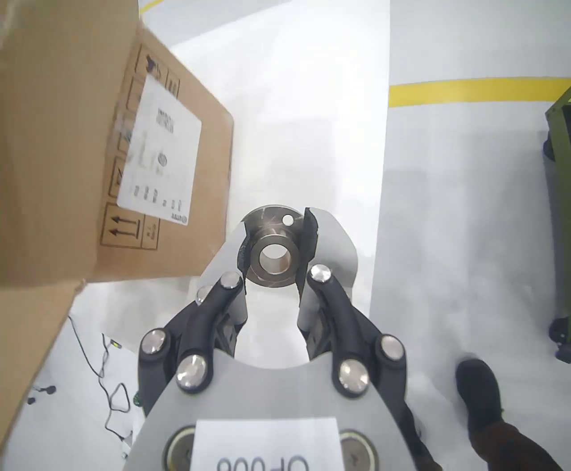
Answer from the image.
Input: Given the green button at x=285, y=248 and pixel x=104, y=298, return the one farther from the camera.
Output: No green button in view, so I can't say.
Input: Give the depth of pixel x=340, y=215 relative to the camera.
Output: Around 24.2 centimetres.
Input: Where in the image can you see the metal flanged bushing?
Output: x=267, y=217
